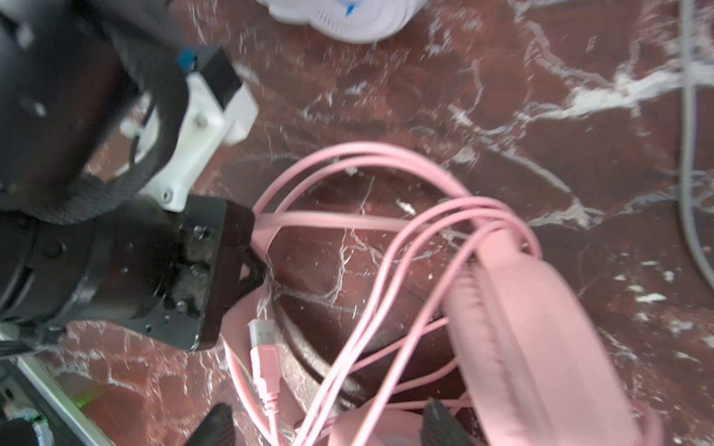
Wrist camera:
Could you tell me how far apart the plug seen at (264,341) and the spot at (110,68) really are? 6.0 inches
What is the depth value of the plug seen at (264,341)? 7.6 inches
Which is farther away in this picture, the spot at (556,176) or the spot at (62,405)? the spot at (62,405)
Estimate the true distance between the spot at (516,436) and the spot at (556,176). 6.1 inches
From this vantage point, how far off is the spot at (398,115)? 9.9 inches
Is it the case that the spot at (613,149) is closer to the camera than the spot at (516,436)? no
